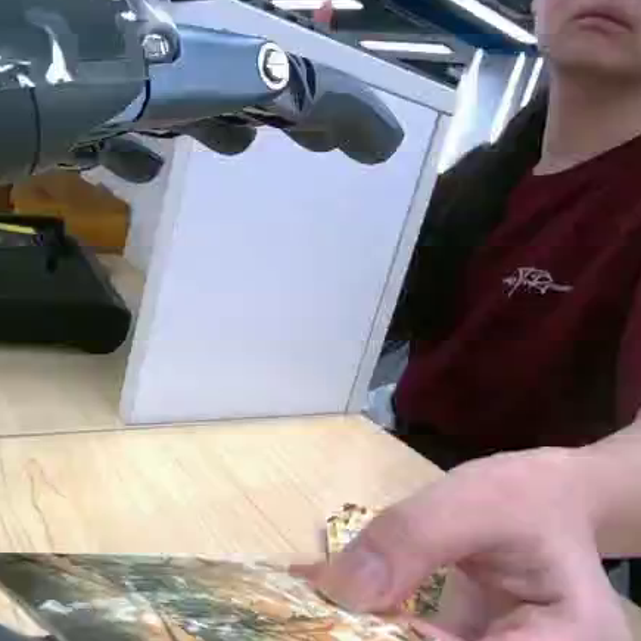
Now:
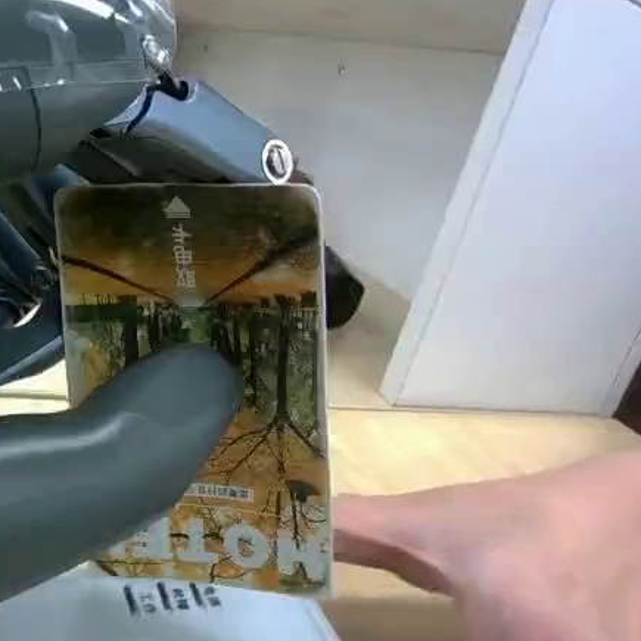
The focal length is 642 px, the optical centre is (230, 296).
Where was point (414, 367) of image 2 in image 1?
[143, 387]
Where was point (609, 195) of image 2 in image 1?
[310, 218]
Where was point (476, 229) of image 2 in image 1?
[179, 258]
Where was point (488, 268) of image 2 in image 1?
[200, 292]
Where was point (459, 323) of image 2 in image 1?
[181, 343]
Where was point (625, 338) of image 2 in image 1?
[358, 340]
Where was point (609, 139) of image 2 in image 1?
[298, 170]
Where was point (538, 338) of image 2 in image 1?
[268, 348]
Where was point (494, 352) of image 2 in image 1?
[225, 366]
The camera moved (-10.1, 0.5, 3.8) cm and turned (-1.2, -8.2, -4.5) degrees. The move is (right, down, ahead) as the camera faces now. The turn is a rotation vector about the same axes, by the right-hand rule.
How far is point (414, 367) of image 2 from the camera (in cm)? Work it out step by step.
Match in image 1: (143, 387)
Lens distortion: small
Without the rotation = (143, 387) rotated by (1.2, 8.2, 4.5) degrees = (229, 369)
Shift in x = 229 - 414 = -185 px
Pixels from centre = 229 - 230 = -1 px
Depth = (focal length × move right - pixels from centre × move ahead) / shift = (642 × (-10.1) - (-1) × 3.8) / (-185) = (-6484.2 - (-3.8)) / (-185) = -6480.4 / (-185) = 35.0 cm
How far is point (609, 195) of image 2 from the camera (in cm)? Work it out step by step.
Match in image 1: (310, 218)
Lens distortion: small
Without the rotation = (310, 218) rotated by (1.2, 8.2, 4.5) degrees = (413, 212)
Shift in x = 413 - 609 = -196 px
Pixels from centre = 413 - 230 = 183 px
Depth = (focal length × move right - pixels from centre × move ahead) / shift = (642 × (-10.1) - 183 × 3.8) / (-196) = (-6484.2 - 695.4) / (-196) = -7179.6 / (-196) = 36.6 cm
